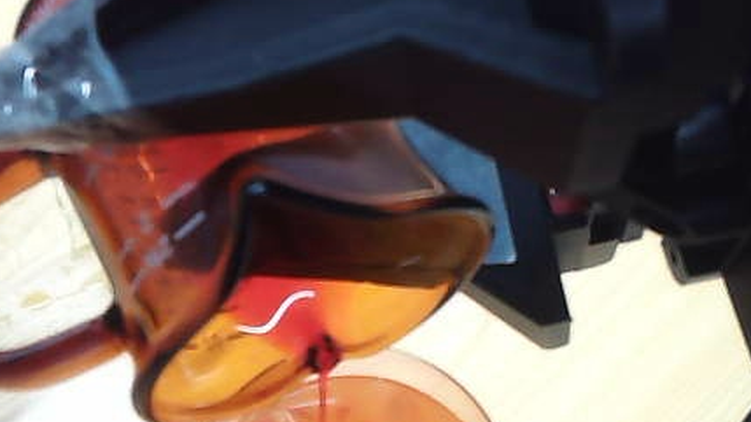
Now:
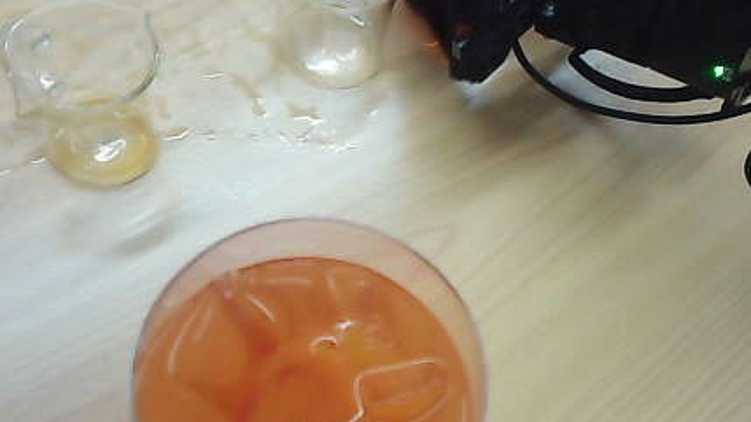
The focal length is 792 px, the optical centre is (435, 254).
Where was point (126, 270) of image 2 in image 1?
hidden
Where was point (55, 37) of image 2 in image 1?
hidden
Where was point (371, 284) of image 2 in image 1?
[399, 395]
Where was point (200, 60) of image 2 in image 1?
hidden
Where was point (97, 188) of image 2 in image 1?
hidden
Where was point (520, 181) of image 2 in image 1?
hidden
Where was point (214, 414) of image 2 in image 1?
out of view
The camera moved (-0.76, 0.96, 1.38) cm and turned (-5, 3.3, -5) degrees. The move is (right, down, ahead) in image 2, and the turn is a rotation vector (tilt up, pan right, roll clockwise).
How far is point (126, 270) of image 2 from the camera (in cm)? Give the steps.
In image 1: hidden, so can't triangulate
Depth ≈ 35.4 cm
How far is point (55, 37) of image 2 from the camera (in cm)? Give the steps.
In image 1: hidden, so can't triangulate
Depth ≈ 40.4 cm
